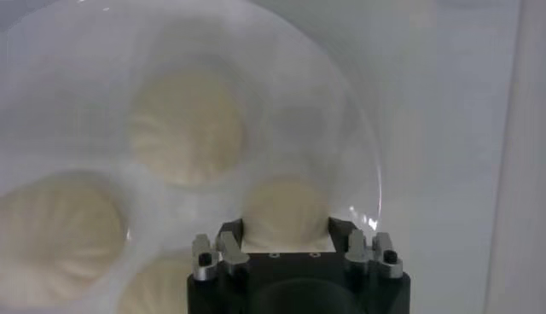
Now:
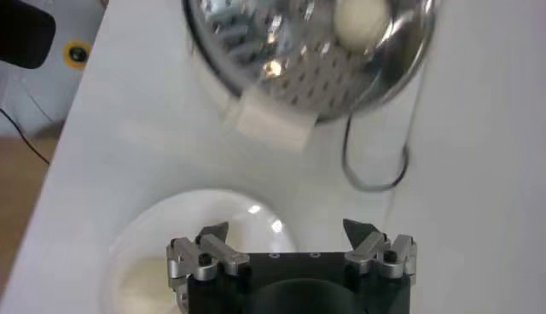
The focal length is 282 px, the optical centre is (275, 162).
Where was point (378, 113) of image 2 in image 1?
out of view
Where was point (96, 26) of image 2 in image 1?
out of view
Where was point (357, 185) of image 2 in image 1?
out of view
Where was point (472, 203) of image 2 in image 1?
out of view
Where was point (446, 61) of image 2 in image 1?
out of view
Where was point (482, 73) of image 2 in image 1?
out of view
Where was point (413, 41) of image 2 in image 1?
out of view
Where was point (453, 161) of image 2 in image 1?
out of view
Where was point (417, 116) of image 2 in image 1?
out of view
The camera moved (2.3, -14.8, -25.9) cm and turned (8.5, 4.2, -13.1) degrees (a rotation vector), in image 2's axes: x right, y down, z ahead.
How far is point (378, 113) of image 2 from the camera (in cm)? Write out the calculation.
In image 1: out of view, so can't triangulate
Depth ~ 57.6 cm
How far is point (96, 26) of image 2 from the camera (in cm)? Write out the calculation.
In image 1: out of view, so can't triangulate
Depth ~ 85.2 cm
